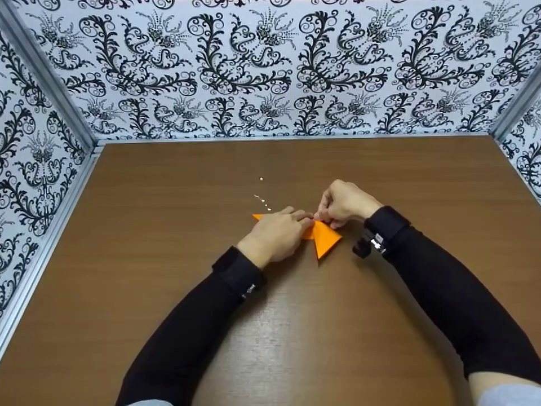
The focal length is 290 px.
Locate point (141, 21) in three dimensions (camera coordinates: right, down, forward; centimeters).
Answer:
(-27.4, -38.4, 61.9)

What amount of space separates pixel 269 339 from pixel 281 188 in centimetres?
34.9

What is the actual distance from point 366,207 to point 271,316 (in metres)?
0.27

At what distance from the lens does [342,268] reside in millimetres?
600

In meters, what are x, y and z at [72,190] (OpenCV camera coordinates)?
(-0.548, -0.033, 0.808)

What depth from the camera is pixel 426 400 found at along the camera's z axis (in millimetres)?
450

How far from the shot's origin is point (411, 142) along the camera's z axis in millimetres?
867

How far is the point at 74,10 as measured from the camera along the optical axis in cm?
60.6

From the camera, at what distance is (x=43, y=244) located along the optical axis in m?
0.70

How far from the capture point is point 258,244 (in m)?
0.51

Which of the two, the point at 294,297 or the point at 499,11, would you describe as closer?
the point at 294,297

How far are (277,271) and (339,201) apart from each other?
188 mm

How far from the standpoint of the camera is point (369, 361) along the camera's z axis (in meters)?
0.49

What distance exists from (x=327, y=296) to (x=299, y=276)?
6.7 centimetres

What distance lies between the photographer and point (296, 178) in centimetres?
74.9

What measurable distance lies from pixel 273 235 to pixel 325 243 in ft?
0.45

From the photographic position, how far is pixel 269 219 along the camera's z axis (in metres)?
0.57

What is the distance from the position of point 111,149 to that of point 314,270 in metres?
0.66

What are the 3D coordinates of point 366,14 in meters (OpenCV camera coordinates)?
(0.199, -0.391, 0.611)
